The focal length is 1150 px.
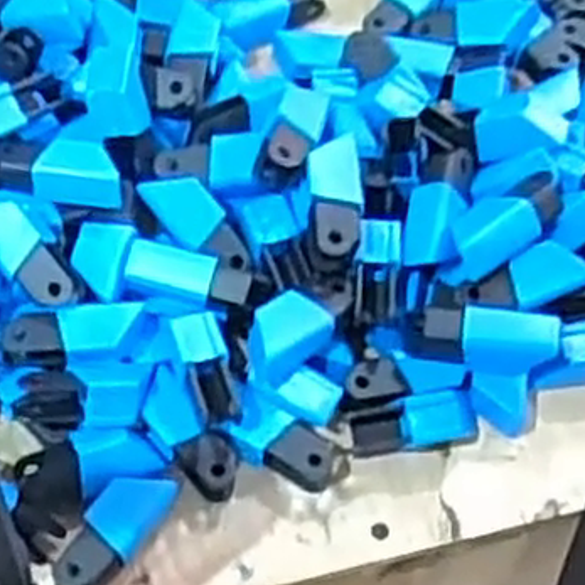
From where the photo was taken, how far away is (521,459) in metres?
0.718

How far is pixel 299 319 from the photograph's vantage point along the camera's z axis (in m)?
0.670

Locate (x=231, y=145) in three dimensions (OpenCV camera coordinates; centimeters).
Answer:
(-4.0, -9.5, 75.0)

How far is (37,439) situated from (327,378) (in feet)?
0.593

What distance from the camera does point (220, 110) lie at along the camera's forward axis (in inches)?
30.90

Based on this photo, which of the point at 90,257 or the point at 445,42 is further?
the point at 445,42

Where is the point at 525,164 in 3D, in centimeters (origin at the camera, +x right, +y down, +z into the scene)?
(14.7, -8.1, 76.2)

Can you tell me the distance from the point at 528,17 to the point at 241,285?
332 mm

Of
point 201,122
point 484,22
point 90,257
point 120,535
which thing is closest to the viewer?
point 120,535

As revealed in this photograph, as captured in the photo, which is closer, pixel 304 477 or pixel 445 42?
pixel 304 477

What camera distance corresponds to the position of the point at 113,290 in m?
0.693

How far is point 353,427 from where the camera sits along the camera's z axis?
0.702 m

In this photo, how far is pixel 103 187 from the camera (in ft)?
2.325

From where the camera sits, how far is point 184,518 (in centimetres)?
66.7

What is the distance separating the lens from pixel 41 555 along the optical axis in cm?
64.6

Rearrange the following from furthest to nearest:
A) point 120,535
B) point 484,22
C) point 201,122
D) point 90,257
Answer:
point 484,22
point 201,122
point 90,257
point 120,535

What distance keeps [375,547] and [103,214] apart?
263mm

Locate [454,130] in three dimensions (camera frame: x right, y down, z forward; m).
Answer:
(0.106, -0.107, 0.789)

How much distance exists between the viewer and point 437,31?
87.7cm

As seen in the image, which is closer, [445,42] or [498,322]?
[498,322]

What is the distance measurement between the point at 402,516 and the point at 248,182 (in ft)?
0.755

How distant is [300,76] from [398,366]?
0.821 ft

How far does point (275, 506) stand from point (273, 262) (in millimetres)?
152
